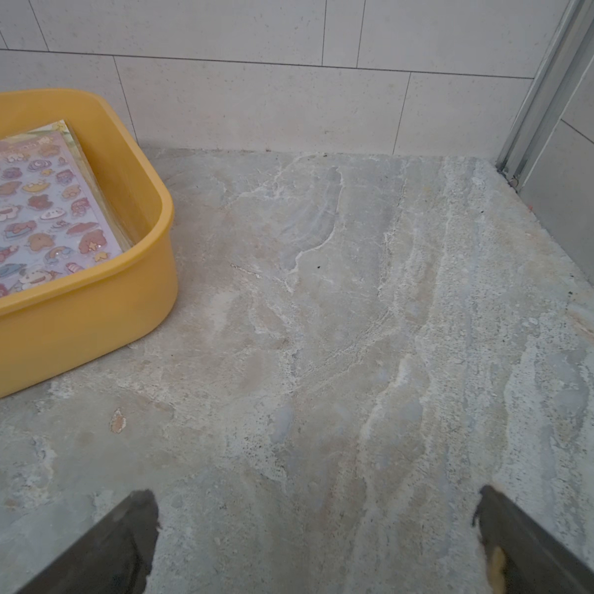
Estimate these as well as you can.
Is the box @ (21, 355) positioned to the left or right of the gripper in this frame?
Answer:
left
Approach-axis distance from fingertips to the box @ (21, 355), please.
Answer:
roughly 7.7 cm
